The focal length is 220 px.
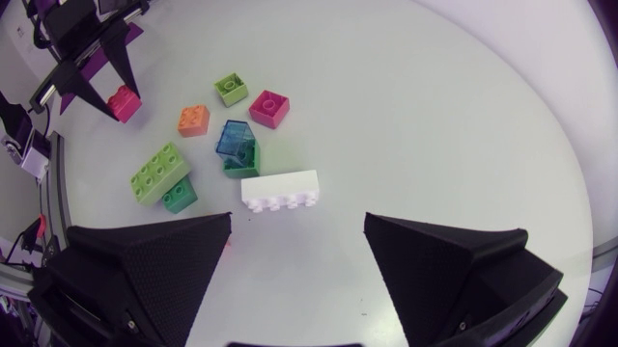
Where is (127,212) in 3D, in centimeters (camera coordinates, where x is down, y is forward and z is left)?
(6.0, 19.8, 20.7)

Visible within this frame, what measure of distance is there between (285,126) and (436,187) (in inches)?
6.95

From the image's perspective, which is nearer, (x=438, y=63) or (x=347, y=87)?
(x=347, y=87)

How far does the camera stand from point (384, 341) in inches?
5.42

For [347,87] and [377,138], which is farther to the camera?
[347,87]

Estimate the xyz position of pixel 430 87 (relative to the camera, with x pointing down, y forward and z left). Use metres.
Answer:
(-0.107, 0.260, -0.183)

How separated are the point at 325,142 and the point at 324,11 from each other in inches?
12.10

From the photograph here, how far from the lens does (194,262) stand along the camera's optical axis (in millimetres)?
75

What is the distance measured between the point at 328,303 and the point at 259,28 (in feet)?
1.348

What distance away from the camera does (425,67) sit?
278 millimetres

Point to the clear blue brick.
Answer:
(234, 141)

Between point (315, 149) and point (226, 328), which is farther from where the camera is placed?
point (315, 149)

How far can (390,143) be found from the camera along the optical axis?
22.3 centimetres

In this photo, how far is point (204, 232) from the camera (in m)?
0.084

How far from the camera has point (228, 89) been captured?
24.1cm

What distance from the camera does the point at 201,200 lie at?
0.204 meters

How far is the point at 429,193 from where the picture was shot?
197mm

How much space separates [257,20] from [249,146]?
0.298 meters

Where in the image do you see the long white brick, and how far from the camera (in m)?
(281, 189), 0.174 m
